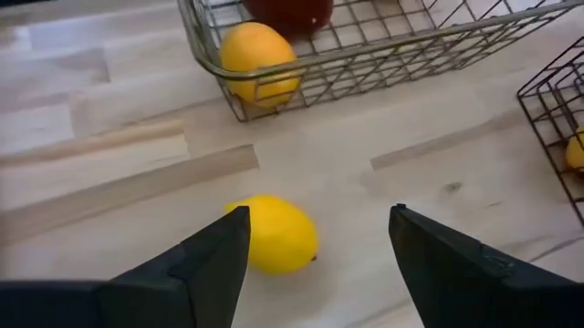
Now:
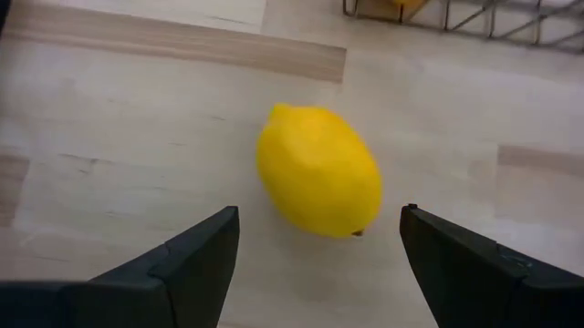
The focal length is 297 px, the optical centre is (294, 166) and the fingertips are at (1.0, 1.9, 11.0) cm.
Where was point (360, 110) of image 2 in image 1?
[279, 178]
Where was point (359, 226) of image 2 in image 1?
[313, 253]
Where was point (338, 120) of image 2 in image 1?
[268, 197]
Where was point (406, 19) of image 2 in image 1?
[282, 109]
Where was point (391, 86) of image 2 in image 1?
[290, 154]
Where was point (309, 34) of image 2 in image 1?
[223, 144]
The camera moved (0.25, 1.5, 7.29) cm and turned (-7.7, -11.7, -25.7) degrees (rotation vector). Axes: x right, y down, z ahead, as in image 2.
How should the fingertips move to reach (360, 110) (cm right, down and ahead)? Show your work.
In image 1: (279, 178)
Lens distortion: small
With the camera's turn undone = (279, 178) rotated by (7.7, 11.7, 25.7) degrees = (343, 145)
Shift in y = 145 - 110 = 35 px
Pixels from centre = 145 - 166 = -21 px
Depth = (focal length × move down - pixels from centre × move ahead) / shift = (297 × 1.5 - (-21) × 7.29) / 35 = (445.5 - (-153.09)) / 35 = 598.59 / 35 = 17.1 cm
Right of the camera = (x - centre x) × depth / focal length = (360 - 294) × 17.1 / 297 = 3.8 cm
Down from the camera = (y - centre y) × depth / focal length = (110 - 166) × 17.1 / 297 = -3.2 cm
From the fingertips = (right, down, depth) - fingertips = (3.8, -3.2, 17.1) - (1.0, 1.9, 11.0) = (2.8, -5.1, 6.1) cm
Between the fingers? no
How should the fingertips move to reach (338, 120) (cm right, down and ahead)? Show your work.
In image 1: (268, 197)
Lens distortion: small
With the camera's turn undone = (268, 197) rotated by (7.7, 11.7, 25.7) degrees = (325, 157)
Shift in y = 157 - 120 = 37 px
Pixels from centre = 157 - 166 = -9 px
Depth = (focal length × move down - pixels from centre × move ahead) / shift = (297 × 1.5 - (-9) × 7.29) / 37 = (445.5 - (-65.61)) / 37 = 511.11 / 37 = 13.8 cm
Right of the camera = (x - centre x) × depth / focal length = (338 - 294) × 13.8 / 297 = 2.0 cm
Down from the camera = (y - centre y) × depth / focal length = (120 - 166) × 13.8 / 297 = -2.1 cm
From the fingertips = (right, down, depth) - fingertips = (2.0, -2.1, 13.8) - (1.0, 1.9, 11.0) = (1.0, -4.0, 2.8) cm
Between the fingers? no
